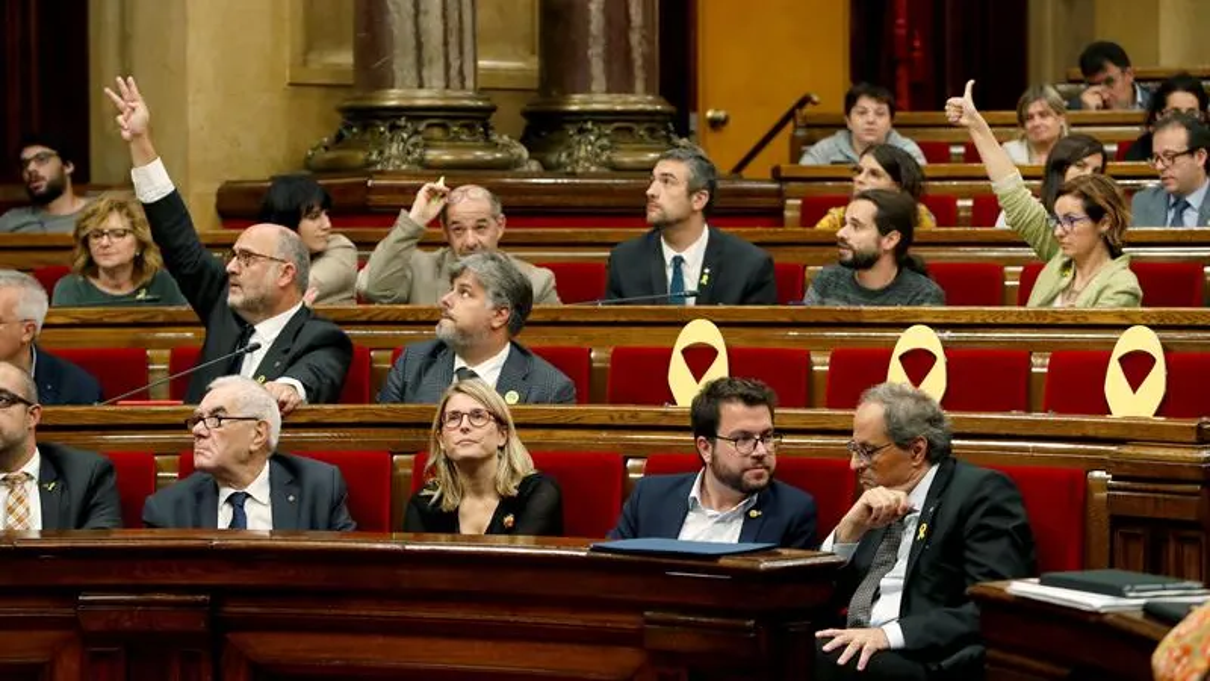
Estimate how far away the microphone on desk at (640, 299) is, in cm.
1281.2
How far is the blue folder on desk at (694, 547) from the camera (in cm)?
685.9
